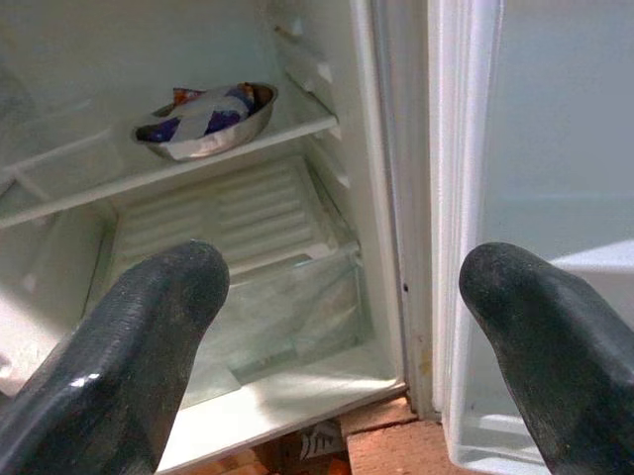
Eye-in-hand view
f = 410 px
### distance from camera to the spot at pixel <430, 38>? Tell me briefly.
Roughly 20.9 centimeters.

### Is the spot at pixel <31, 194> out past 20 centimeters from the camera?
yes

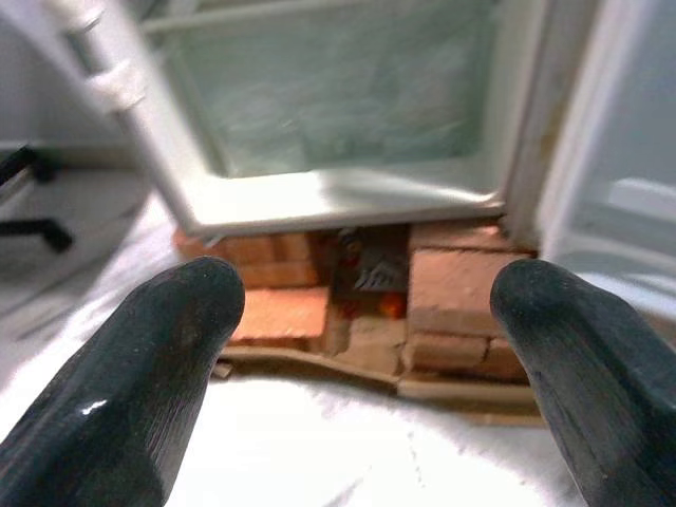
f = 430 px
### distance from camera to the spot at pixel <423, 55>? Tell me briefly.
Roughly 47.8 centimeters.

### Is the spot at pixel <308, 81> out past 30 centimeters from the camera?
yes

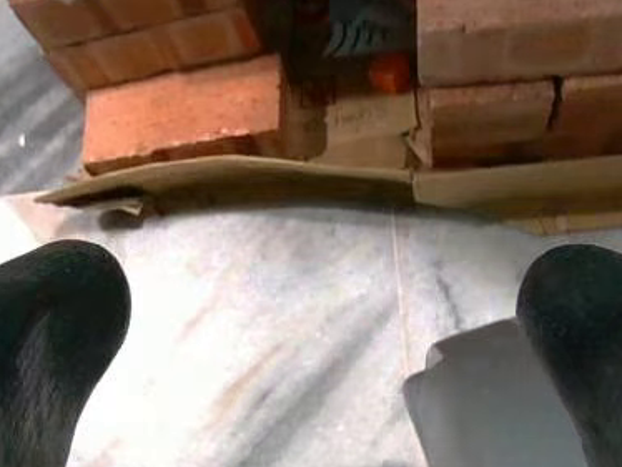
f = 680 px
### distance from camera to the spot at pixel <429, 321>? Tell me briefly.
Roughly 57.4 centimeters.

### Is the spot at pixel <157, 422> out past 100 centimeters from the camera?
no

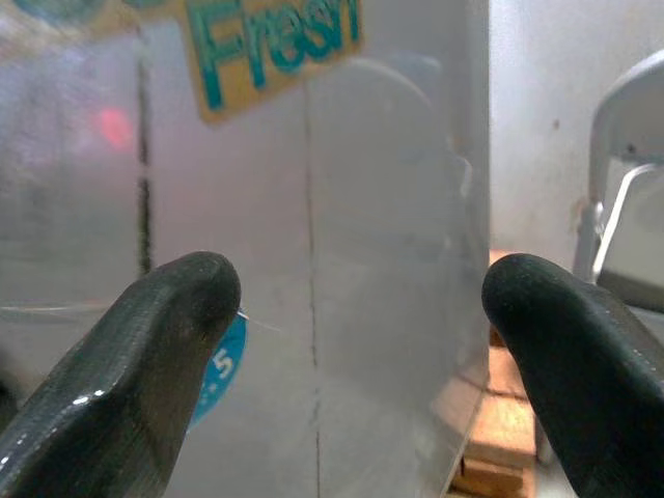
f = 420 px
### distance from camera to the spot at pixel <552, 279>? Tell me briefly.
Roughly 8.2 centimeters.

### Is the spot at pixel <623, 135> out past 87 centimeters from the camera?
no

